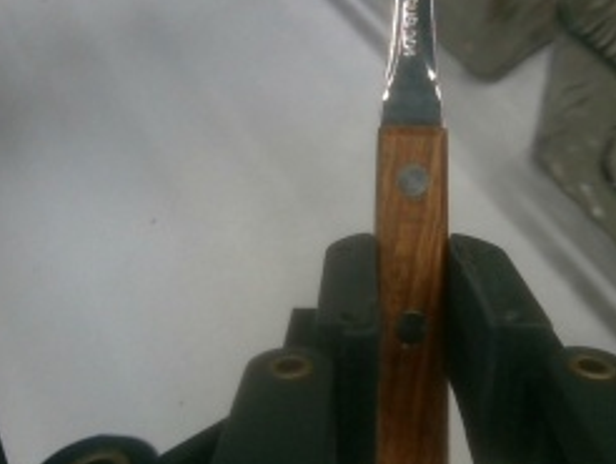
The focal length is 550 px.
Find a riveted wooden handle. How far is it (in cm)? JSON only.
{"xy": [409, 229], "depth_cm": 8.6}
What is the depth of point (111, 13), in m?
0.286
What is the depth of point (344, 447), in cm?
7.1
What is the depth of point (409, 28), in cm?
8.8
